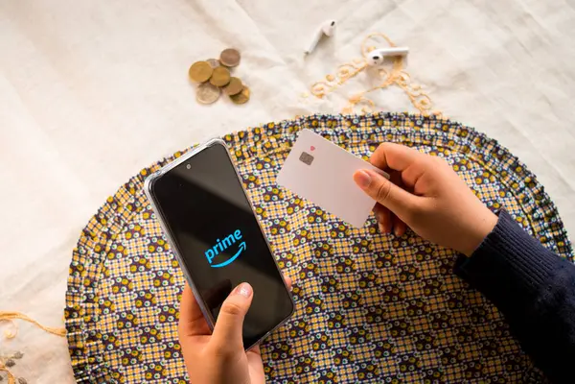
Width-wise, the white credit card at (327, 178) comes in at 5.3 cm.
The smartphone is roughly 7.1 cm across.
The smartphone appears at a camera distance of 65.6 cm.
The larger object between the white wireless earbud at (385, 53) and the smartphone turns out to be the smartphone.
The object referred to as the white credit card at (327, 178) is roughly 8.7 cm long.
